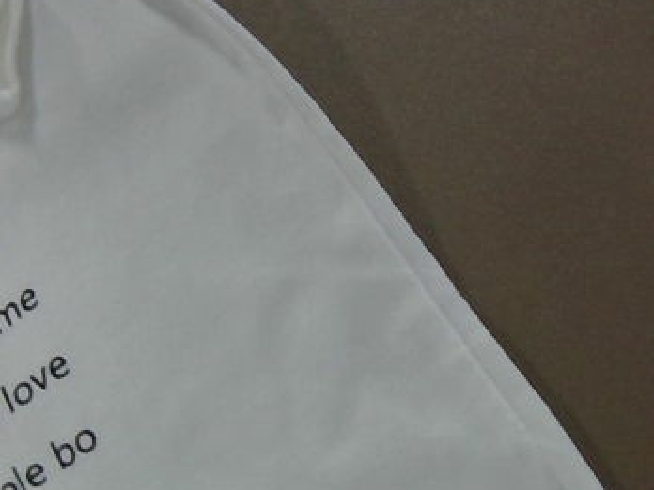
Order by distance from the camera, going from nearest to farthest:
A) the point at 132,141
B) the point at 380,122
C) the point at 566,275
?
the point at 566,275 < the point at 380,122 < the point at 132,141

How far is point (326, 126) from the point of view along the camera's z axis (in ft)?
0.778

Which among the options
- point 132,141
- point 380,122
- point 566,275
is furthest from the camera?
point 132,141

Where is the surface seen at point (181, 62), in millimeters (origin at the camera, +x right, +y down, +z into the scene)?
(-41, -52, 255)

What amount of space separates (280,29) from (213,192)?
0.049 m

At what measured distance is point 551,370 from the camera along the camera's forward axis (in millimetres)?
211

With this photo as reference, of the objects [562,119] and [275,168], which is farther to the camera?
[275,168]

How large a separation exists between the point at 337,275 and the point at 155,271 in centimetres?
5.4

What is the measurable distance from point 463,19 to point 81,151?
11.6 centimetres

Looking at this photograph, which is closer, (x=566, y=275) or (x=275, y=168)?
(x=566, y=275)

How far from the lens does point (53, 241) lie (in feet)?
0.858

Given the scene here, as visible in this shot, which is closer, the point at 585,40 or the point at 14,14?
the point at 585,40

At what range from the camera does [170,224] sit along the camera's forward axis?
250 millimetres

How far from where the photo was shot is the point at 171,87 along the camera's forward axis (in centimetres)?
25.5

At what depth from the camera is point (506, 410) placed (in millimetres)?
211

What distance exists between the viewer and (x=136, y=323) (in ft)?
0.817

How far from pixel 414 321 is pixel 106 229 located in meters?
0.096

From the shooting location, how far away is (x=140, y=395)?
0.806 ft

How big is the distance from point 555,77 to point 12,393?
17.7 cm

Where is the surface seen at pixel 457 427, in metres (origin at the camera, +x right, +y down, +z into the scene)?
(0.033, 0.046, 0.215)

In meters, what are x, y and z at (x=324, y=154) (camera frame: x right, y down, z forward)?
(-0.001, -0.024, 0.238)

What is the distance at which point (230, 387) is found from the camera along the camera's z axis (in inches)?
9.33
